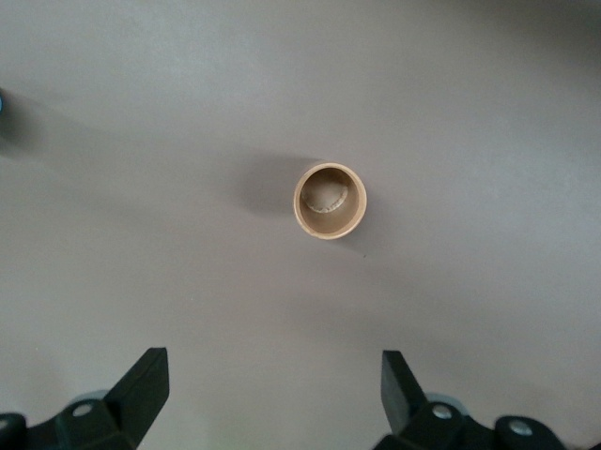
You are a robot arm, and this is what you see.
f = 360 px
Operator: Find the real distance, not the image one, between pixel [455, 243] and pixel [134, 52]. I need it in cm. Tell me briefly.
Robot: Approximately 52.0cm.
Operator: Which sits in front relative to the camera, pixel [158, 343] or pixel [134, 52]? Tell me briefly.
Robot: Going with pixel [134, 52].
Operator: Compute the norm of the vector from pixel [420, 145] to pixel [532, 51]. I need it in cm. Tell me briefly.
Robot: Looks like 18.6cm.
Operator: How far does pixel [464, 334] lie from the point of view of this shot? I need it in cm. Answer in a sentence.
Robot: The camera is 56.9cm from pixel [464, 334].
